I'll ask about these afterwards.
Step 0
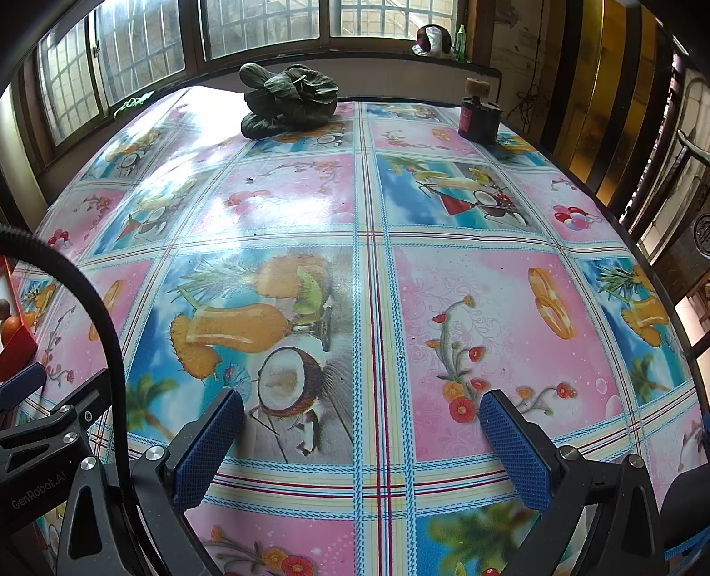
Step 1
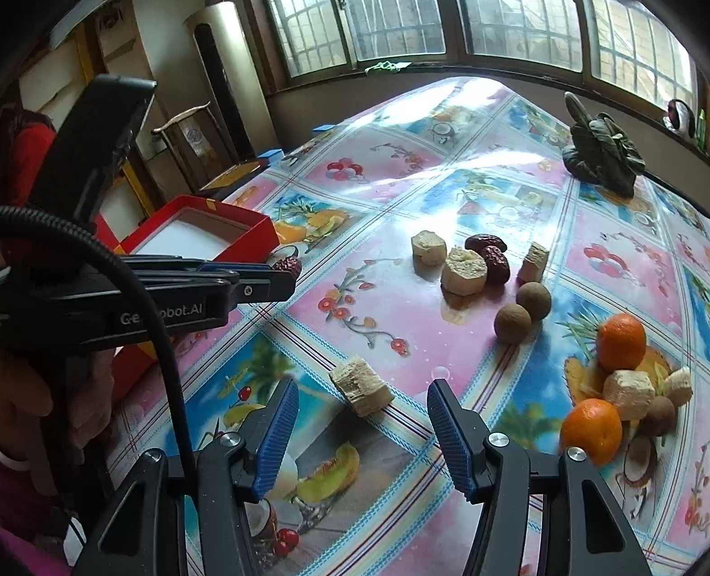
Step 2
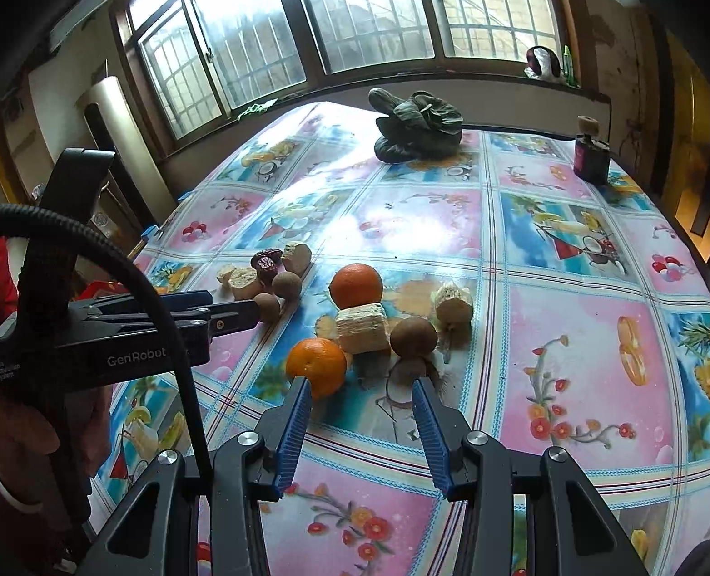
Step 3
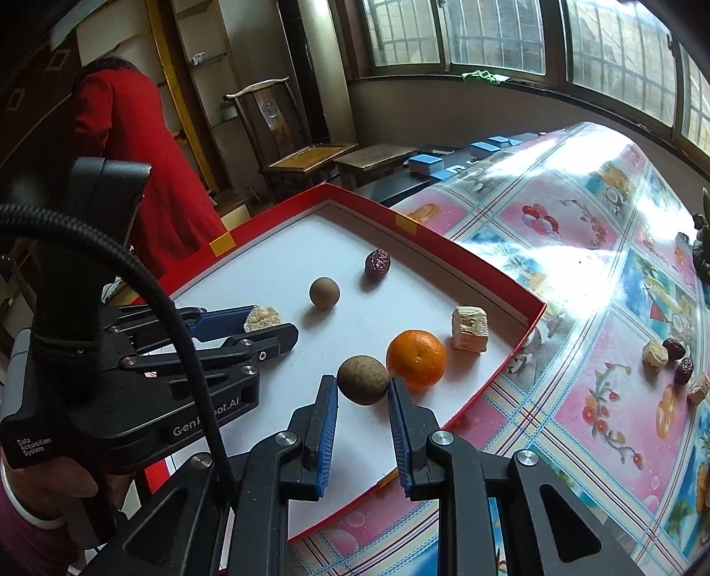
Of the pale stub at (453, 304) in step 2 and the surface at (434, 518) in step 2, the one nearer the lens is the surface at (434, 518) in step 2.
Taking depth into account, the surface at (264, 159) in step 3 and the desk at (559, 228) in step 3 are 158.0 cm apart.
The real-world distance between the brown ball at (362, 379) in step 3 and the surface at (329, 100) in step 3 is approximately 185.0 cm.
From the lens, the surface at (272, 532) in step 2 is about 9.7 cm away.
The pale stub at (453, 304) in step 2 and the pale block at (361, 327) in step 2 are 5.5 cm apart.
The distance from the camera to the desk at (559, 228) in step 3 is 24.2 cm.
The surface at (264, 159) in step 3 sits 145.2 cm from the camera.
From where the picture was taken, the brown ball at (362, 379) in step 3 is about 11.4 cm away.
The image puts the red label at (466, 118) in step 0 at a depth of 31.1 cm.
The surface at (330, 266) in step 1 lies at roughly 21.5 cm from the camera.
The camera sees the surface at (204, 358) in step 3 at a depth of 10.9 cm.
